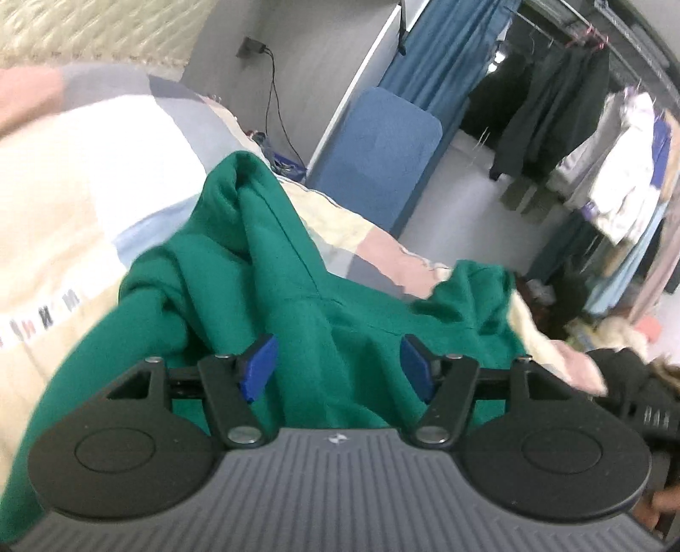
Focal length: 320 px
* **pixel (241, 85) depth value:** 1.111 meters
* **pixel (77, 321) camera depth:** 0.195 meters
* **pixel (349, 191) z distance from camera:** 1.252 meters
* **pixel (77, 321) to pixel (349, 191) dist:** 1.145 meters
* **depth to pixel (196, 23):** 0.618 meters
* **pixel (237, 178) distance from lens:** 0.278 meters
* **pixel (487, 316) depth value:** 0.407 meters
